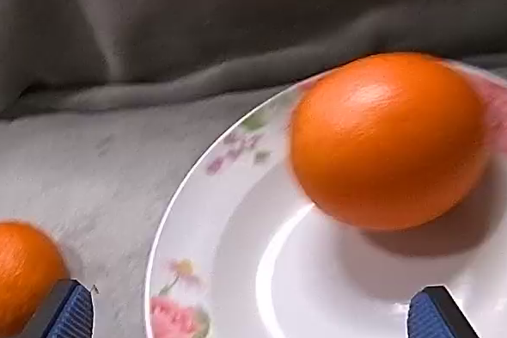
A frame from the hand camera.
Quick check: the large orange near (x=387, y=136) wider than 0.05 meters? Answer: Yep
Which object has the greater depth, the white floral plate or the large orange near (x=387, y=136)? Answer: The white floral plate
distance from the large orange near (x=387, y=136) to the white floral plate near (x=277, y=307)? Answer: Approx. 0.091 meters
